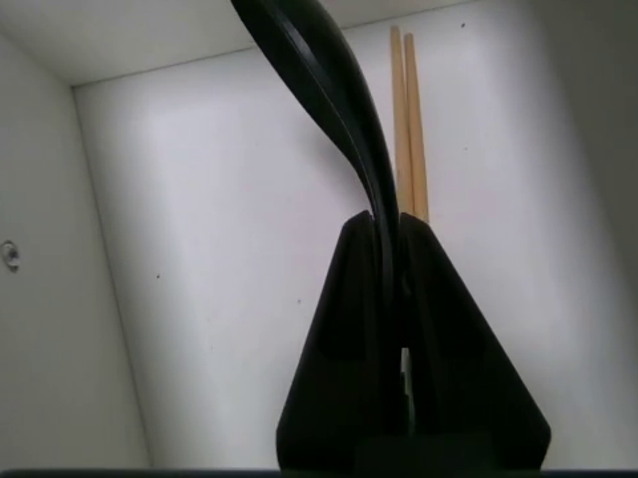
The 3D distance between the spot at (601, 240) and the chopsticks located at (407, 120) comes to 0.098 m.
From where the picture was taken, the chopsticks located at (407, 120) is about 0.196 m away.
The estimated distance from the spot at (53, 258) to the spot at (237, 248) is 0.069 m.
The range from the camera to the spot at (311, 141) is 0.199 m.
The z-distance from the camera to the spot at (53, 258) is 0.173 m.
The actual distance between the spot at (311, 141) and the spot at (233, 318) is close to 0.087 m.
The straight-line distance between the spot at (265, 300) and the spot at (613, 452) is 0.161 m.
